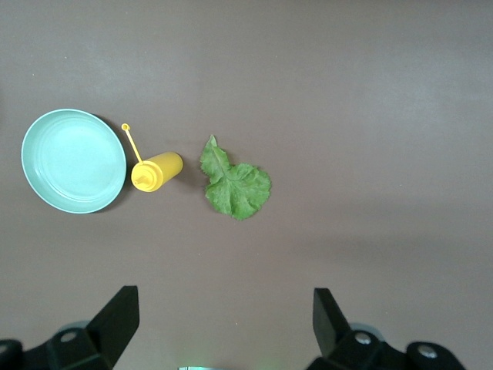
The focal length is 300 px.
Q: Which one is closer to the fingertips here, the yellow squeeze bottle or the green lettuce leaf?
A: The yellow squeeze bottle.
